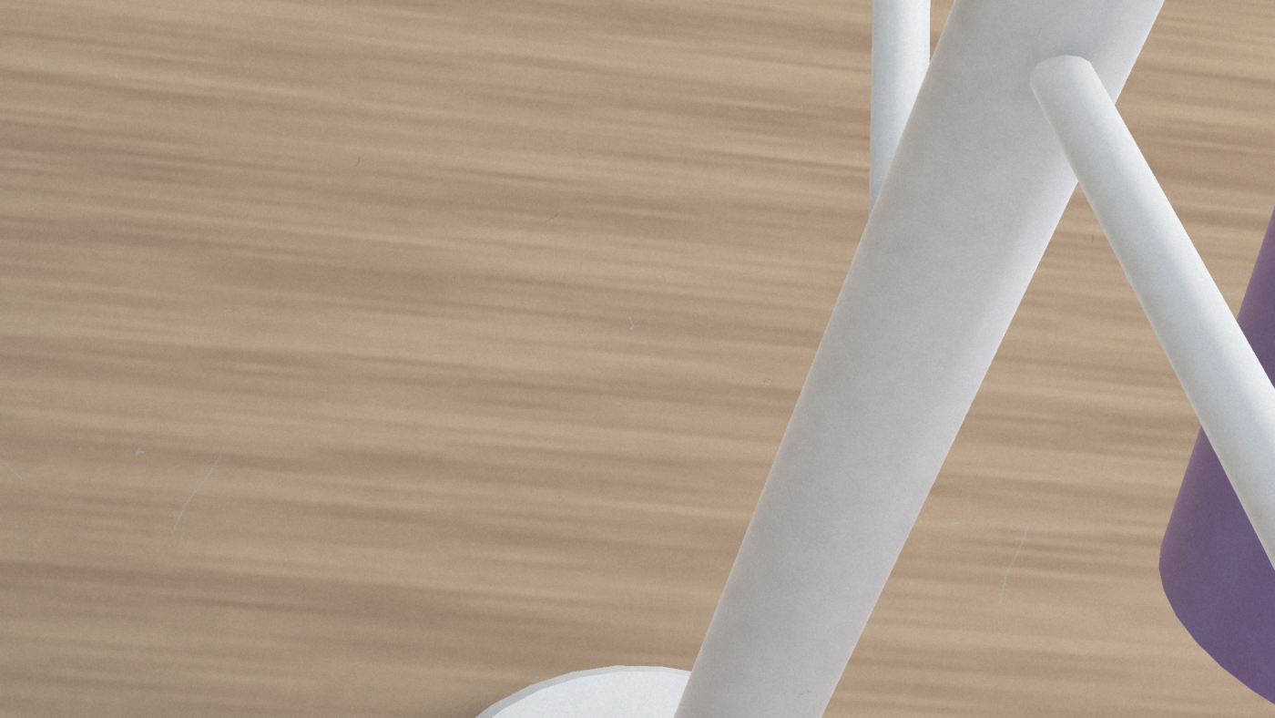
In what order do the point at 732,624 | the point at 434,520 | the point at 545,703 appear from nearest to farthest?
1. the point at 732,624
2. the point at 545,703
3. the point at 434,520

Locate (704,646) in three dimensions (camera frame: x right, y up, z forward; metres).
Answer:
(0.011, -0.045, 0.432)

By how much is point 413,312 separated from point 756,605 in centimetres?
20.1

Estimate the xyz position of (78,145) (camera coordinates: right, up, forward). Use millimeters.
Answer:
(-123, 47, 602)

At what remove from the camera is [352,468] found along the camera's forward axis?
0.564 m

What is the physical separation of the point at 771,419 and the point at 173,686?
5.67 inches

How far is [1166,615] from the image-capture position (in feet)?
1.903

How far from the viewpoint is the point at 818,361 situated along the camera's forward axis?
37.1 centimetres

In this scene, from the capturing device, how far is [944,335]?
13.71 inches

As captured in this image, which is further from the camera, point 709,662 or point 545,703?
point 545,703

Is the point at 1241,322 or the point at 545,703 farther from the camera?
the point at 545,703

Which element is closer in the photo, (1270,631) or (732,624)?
(1270,631)

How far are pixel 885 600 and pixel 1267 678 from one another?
182 mm

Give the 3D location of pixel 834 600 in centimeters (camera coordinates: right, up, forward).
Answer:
(2.9, -3.5, 39.9)

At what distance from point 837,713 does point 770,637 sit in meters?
0.145

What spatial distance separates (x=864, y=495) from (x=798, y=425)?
13mm

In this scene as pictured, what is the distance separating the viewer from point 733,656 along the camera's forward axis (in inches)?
16.52

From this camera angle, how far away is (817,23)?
0.666 m

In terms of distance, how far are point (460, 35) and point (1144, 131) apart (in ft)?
0.549

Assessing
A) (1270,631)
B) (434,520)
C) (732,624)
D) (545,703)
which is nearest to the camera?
(1270,631)

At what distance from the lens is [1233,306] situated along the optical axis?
636 millimetres

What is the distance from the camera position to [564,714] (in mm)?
523

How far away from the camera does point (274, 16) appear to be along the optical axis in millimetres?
635
